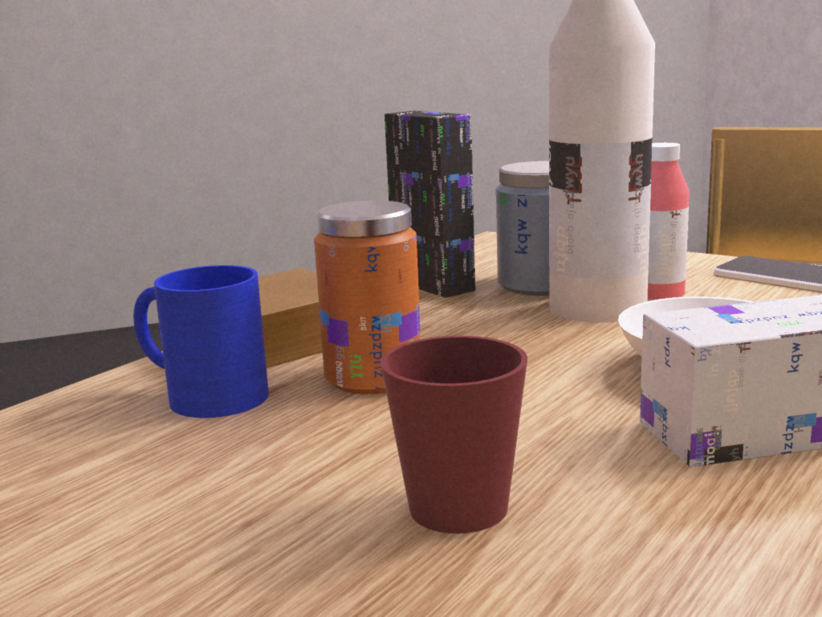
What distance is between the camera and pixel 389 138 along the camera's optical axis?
93.3 centimetres

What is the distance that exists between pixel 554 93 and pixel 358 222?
25.0 cm

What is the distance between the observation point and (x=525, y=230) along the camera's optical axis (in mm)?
883

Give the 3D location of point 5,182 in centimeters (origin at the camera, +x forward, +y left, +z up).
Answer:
(359.4, 156.4, 48.4)

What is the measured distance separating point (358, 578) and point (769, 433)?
0.263 meters

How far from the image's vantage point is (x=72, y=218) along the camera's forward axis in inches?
145.82

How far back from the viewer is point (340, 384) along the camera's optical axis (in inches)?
26.65

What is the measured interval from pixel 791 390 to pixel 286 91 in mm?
3500

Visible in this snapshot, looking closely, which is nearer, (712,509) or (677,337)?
(712,509)

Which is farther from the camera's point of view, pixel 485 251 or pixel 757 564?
pixel 485 251

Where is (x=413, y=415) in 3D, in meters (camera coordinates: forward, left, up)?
(0.465, -0.001, -0.053)

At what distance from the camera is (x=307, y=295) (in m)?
0.775

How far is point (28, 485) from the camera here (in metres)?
0.560

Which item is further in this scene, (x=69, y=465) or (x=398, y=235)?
(x=398, y=235)

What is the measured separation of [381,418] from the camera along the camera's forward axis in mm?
633

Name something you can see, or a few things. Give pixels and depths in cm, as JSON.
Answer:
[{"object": "mug", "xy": [207, 339], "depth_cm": 63.2}, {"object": "cup", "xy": [456, 426], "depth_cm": 45.9}]

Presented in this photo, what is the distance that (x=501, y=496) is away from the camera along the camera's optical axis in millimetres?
488

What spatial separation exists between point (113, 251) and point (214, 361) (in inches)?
131.40
